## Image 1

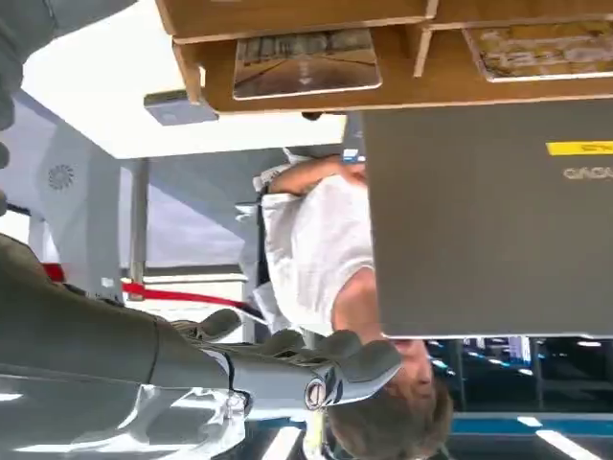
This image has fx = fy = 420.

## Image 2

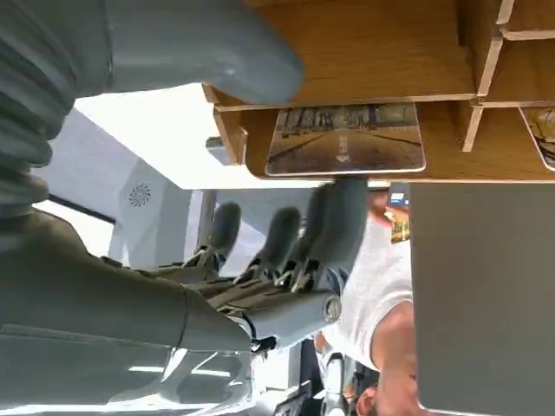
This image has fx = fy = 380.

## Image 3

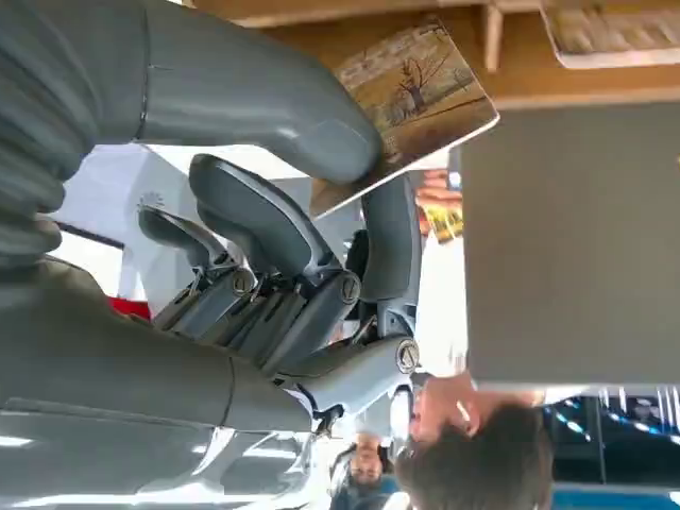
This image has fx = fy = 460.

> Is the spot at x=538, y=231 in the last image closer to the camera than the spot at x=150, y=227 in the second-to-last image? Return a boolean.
true
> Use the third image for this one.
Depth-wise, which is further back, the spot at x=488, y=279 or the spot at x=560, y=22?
spot at x=488, y=279
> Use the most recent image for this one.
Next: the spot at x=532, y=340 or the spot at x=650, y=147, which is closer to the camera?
spot at x=532, y=340
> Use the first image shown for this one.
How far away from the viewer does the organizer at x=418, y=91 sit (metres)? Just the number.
0.187
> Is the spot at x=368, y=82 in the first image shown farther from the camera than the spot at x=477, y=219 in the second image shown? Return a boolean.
false
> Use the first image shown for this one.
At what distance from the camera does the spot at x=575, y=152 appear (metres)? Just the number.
0.328
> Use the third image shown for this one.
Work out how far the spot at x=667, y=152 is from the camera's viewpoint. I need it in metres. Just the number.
0.286
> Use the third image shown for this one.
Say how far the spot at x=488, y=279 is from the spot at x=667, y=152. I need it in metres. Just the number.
0.154
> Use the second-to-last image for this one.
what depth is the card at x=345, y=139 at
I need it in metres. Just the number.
0.140
